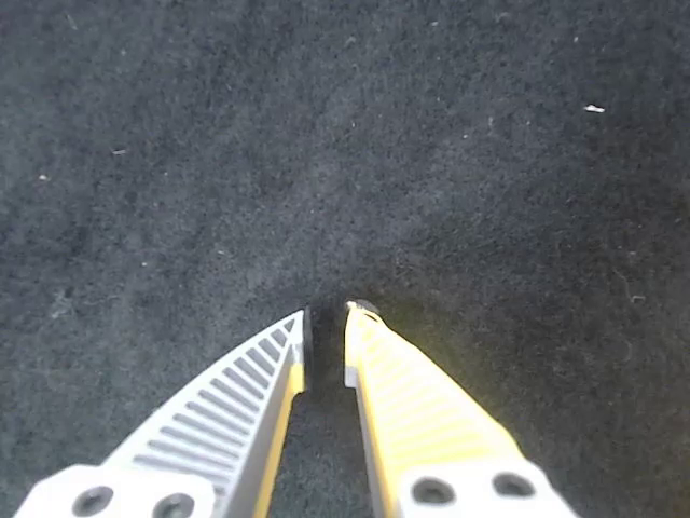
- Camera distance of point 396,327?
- 12.8 centimetres
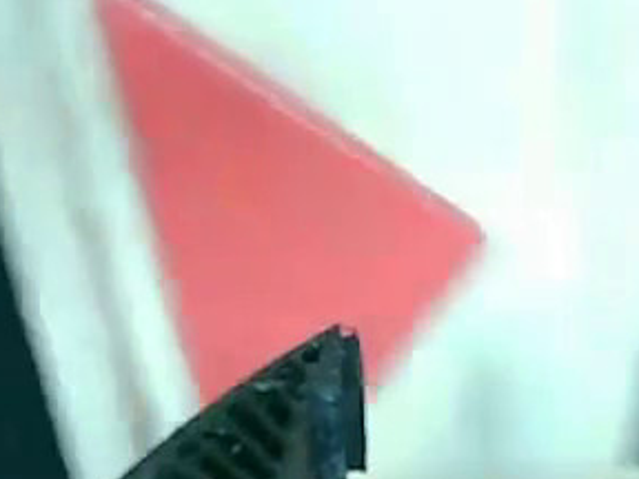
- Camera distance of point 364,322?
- 16.5 centimetres
